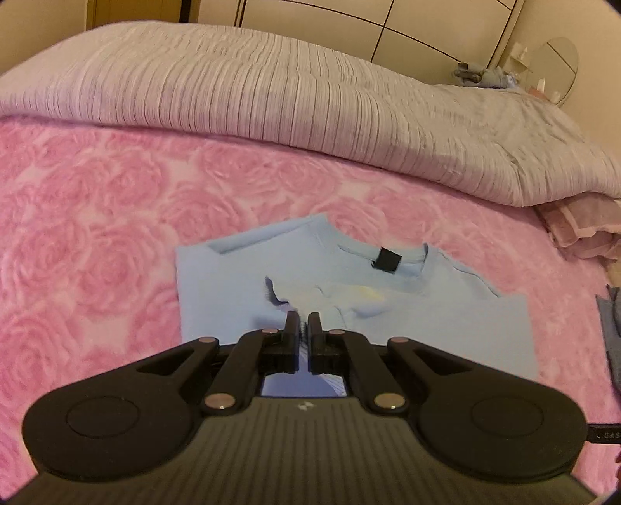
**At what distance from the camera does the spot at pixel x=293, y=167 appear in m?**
0.443

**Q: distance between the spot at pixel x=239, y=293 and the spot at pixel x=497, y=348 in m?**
0.335

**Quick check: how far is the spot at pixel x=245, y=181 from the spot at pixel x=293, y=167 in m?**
0.088

